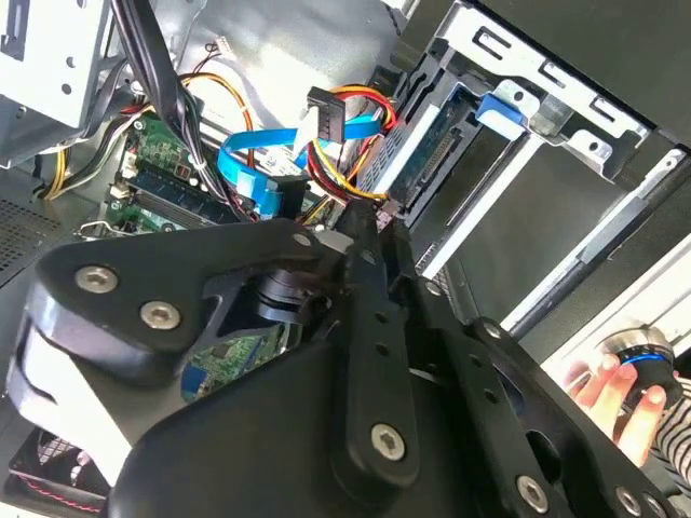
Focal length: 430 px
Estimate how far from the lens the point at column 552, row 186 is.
9.4in
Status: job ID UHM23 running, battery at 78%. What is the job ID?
The job ID is UHM23.
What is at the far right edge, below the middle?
A person's hand by a dark knob-like object
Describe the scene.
A black gripper with several metal screws reaches into an open computer case. Inside are a green circuit board, bundles of coloured wires and a bright blue cable. A person's fingers are visible at the right side, next to a dark round object.
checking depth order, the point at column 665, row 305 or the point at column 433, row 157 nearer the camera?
the point at column 433, row 157
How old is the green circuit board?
The photo doesn't show how old the circuit board is.
